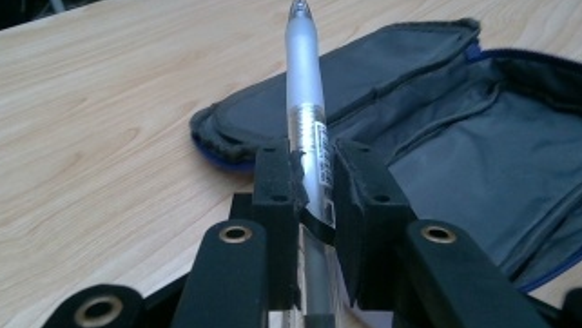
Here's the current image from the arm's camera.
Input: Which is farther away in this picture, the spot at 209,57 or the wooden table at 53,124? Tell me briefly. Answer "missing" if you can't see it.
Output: Probably the spot at 209,57.
